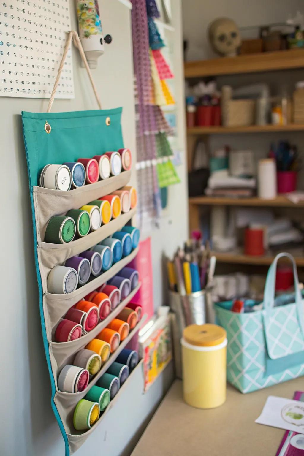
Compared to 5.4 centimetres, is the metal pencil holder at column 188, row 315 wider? yes
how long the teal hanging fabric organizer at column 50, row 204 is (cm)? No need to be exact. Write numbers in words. sixty-nine centimetres
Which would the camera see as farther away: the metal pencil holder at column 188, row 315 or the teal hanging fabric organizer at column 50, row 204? the metal pencil holder
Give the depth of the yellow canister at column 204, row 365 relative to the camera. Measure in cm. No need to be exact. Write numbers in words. one hundred forty-four centimetres
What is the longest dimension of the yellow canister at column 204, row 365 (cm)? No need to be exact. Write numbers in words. eighteen centimetres
